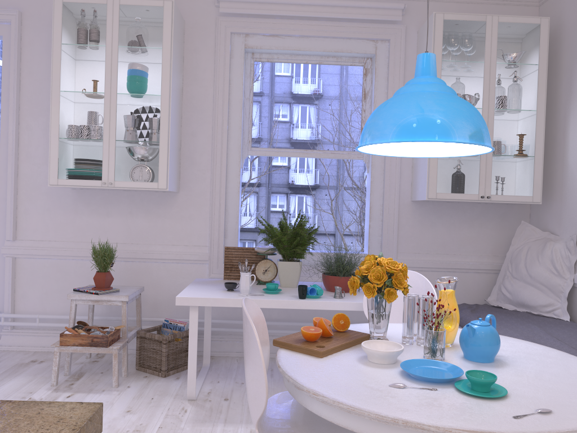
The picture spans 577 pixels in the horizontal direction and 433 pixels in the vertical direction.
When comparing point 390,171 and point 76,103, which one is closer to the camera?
point 76,103

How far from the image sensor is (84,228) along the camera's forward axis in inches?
151

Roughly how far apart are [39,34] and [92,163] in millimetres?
1207

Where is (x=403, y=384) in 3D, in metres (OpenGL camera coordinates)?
(0.34, -0.50, -1.48)

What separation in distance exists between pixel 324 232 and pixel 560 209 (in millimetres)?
3982

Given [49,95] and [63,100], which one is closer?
[63,100]

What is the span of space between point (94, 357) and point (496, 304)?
2972 mm

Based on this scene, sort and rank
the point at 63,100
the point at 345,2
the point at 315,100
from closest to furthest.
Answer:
the point at 63,100 → the point at 345,2 → the point at 315,100

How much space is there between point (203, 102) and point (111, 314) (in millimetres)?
1781

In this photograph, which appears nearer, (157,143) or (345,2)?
(157,143)

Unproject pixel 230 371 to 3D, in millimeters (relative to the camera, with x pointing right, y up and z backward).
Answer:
(-399, -1074, -3456)

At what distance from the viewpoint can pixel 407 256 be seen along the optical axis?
12.8ft

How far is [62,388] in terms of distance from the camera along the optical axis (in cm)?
304

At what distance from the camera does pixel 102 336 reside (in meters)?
3.05

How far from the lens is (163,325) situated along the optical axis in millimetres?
3584

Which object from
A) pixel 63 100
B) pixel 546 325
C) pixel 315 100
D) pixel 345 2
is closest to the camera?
pixel 546 325

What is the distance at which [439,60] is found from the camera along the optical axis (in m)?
3.48

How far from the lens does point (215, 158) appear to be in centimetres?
383

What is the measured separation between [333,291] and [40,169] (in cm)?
242

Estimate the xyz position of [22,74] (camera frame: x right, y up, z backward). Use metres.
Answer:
(-2.02, 1.08, -3.79)

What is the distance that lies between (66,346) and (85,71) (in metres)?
1.82

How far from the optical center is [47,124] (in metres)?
3.80

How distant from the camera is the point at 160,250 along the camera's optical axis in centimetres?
384
